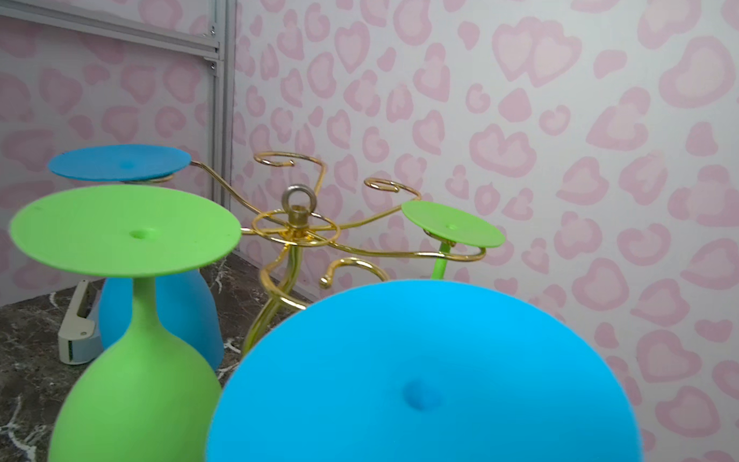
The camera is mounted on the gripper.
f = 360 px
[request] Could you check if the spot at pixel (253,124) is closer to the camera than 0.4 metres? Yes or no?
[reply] No.
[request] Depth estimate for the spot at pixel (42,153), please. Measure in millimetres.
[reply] Looks like 654 millimetres.
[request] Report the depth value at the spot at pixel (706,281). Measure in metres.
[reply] The camera is 0.394 metres from the spot at pixel (706,281).
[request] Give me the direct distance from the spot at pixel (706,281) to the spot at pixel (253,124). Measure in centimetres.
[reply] Roughly 82.1 centimetres.
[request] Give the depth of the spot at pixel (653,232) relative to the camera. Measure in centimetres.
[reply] Maybe 42.1 centimetres.
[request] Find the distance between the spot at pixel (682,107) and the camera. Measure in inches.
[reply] About 15.3 inches from the camera.
